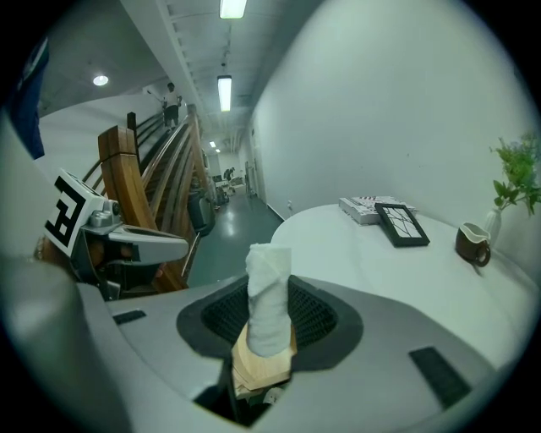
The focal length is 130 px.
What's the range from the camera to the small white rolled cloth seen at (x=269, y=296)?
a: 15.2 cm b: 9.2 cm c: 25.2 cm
b
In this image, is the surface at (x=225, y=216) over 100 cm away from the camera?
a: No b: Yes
b
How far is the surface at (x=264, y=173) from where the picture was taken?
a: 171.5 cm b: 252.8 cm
b
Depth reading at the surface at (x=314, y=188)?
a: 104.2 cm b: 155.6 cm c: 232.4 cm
a
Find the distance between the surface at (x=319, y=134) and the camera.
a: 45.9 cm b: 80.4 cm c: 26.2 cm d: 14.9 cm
b
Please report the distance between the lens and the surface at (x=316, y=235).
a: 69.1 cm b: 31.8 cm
b
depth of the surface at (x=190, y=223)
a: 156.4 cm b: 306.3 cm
a
